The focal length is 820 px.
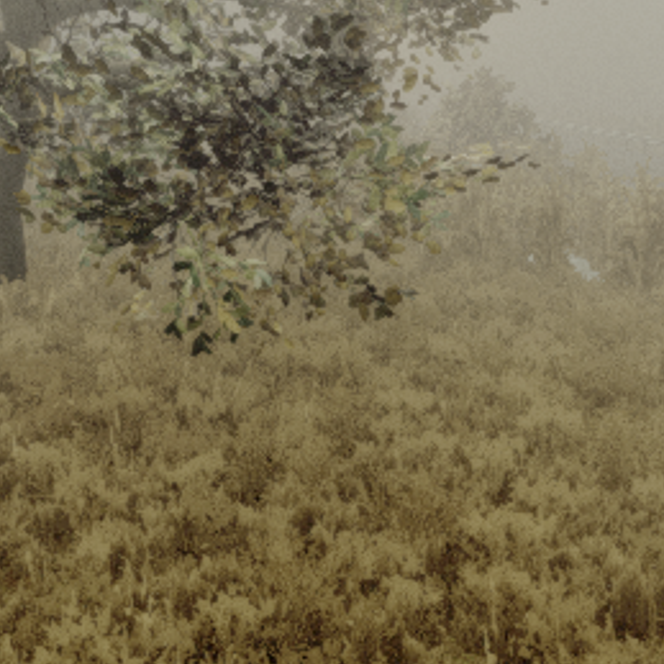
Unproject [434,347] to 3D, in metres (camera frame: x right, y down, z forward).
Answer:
(1.18, 0.09, 9.73)

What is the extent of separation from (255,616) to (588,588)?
2176mm

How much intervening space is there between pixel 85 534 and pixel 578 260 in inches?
528

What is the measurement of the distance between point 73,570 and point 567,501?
3.56 metres

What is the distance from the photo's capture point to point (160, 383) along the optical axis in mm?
8603

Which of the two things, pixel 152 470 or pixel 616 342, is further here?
pixel 616 342

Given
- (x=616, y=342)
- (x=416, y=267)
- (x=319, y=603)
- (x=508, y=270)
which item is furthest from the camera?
(x=416, y=267)

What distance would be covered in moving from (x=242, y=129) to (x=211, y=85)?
543 millimetres

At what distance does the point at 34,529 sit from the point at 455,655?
3088 mm

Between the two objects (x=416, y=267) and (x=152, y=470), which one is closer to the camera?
(x=152, y=470)

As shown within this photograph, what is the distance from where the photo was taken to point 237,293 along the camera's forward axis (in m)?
6.63

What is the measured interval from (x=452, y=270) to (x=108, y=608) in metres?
8.94

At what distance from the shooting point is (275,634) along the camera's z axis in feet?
17.4

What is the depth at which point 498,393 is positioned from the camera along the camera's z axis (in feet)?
27.5

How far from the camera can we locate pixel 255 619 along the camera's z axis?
5302 mm

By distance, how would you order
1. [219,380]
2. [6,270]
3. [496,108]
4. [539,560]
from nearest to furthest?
[539,560] → [219,380] → [6,270] → [496,108]

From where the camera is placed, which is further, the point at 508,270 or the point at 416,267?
the point at 416,267

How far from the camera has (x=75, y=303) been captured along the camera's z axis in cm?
1140

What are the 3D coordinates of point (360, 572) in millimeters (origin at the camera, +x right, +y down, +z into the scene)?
(177, 1467, 5653)

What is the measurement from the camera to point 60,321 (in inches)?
413

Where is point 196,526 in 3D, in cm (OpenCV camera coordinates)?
(-103, 138, 655)

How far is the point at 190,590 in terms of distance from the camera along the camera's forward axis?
578cm

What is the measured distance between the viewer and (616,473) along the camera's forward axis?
7530 mm
